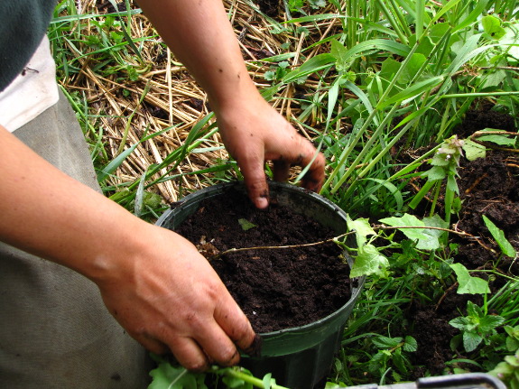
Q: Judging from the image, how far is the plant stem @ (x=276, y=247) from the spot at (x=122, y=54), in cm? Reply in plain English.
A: It's about 52 cm.
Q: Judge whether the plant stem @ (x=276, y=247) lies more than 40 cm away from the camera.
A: yep
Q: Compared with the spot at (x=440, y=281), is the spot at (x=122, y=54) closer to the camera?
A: nope
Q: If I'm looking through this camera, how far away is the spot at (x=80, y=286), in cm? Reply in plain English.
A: It's about 84 cm away.
